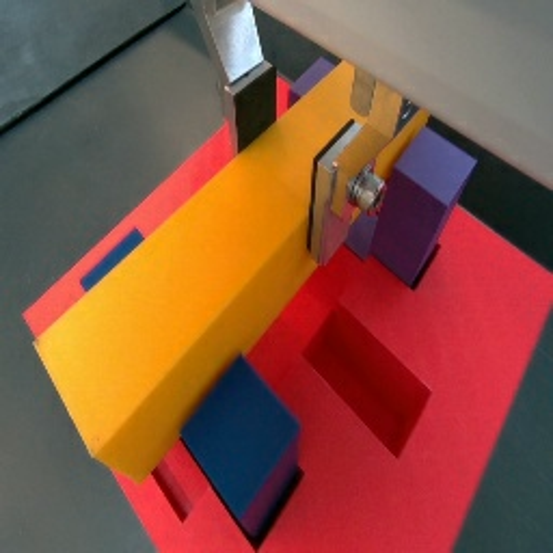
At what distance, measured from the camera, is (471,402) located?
17.3cm

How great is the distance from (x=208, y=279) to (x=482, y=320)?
0.16m

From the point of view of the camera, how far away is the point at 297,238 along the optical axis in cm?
12.5

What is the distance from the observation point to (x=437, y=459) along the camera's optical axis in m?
0.16

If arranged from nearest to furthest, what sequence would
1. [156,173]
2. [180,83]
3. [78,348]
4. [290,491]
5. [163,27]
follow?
[78,348] → [290,491] → [156,173] → [180,83] → [163,27]

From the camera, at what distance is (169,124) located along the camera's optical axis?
0.34 metres

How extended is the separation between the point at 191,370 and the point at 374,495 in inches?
4.13

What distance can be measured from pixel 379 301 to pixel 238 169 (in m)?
0.11

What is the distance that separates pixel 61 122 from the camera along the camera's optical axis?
34.8 centimetres

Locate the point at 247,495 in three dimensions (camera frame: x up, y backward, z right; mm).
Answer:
(-54, -109, -8)

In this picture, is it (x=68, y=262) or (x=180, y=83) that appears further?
(x=180, y=83)

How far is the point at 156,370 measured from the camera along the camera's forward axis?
9.7cm

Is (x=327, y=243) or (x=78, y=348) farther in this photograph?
(x=327, y=243)

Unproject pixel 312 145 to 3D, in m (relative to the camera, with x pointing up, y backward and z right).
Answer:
(0.040, -0.138, 0.017)

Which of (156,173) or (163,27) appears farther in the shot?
(163,27)

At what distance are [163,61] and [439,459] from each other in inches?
15.48

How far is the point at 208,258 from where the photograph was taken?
0.374ft

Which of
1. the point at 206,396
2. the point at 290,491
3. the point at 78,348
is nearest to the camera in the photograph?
the point at 78,348

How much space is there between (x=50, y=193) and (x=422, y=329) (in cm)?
32.2

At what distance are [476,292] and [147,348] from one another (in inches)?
7.34

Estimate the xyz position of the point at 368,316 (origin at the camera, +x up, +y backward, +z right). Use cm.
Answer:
(-1.7, -19.4, 5.6)

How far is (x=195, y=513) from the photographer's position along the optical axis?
0.15 meters

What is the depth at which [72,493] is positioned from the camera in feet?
0.69
